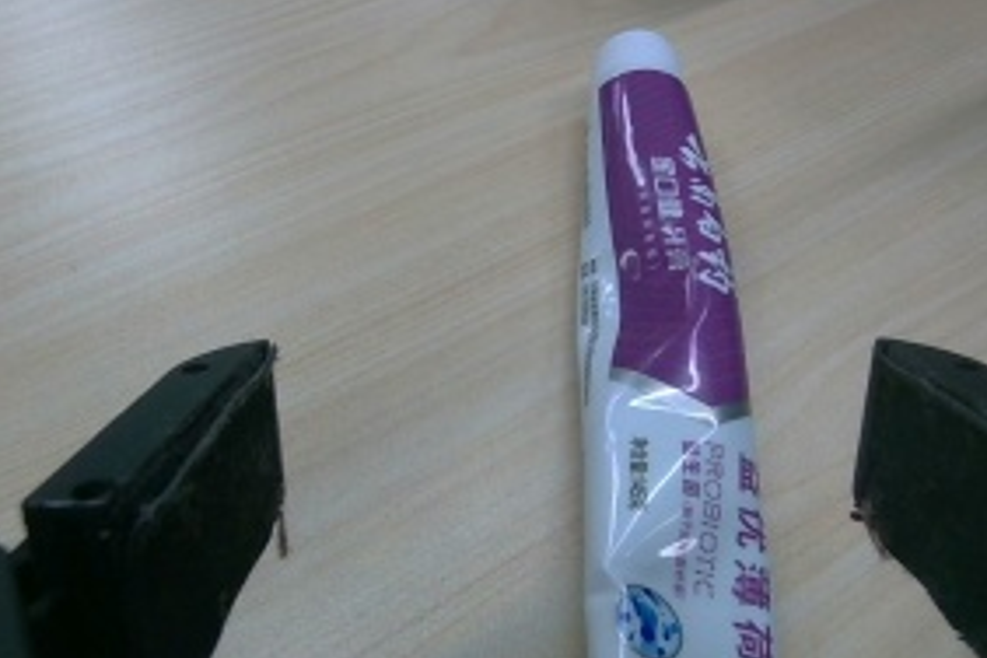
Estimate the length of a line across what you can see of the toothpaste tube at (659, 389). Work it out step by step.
Real size ≈ 3.3 cm
Edges: (583, 391), (744, 387)
Size in pixels = √((744 − 583)² + (391 − 387)²) = 161 px
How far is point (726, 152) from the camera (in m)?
0.238
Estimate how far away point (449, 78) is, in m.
0.258
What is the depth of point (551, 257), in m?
0.207
